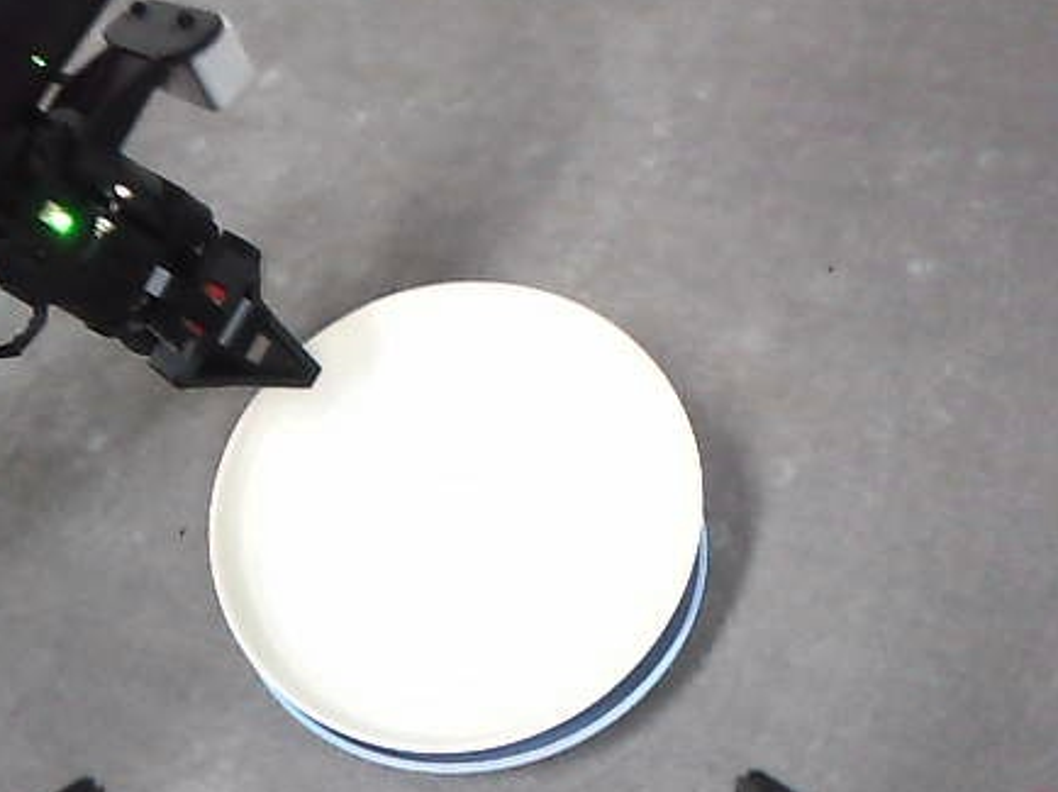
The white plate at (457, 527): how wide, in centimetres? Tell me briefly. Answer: The real width of the white plate at (457, 527) is roughly 20.6 centimetres.
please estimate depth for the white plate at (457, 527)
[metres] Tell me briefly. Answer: From where the picture was taken, the white plate at (457, 527) is about 0.465 metres away.
